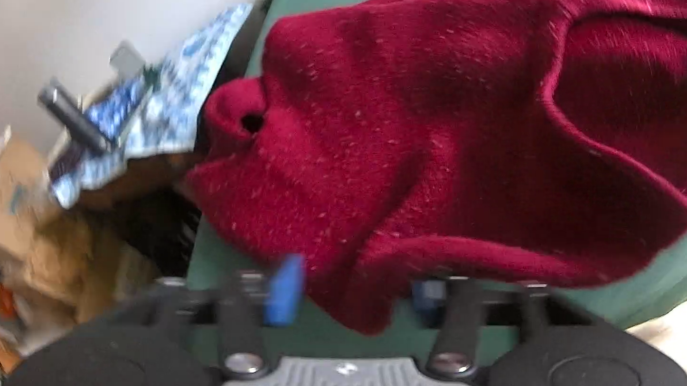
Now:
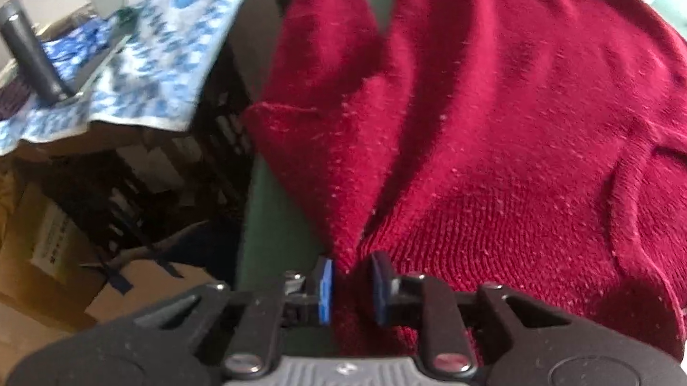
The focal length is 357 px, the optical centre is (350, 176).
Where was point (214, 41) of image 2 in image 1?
[209, 76]
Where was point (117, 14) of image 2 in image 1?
[142, 73]
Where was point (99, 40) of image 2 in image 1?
[132, 97]
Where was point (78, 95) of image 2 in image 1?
[118, 142]
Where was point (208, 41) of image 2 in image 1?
[204, 77]
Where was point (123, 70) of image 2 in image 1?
[148, 115]
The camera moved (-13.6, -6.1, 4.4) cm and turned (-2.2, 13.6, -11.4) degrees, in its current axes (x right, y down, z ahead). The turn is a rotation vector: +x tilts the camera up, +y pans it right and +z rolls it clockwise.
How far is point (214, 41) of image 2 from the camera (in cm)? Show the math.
Match in image 1: (209, 76)
Lens distortion: too large to triangulate
Depth ≈ 44.1 cm
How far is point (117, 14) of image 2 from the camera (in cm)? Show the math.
Match in image 1: (142, 73)
Lens distortion: too large to triangulate
Depth ≈ 53.6 cm
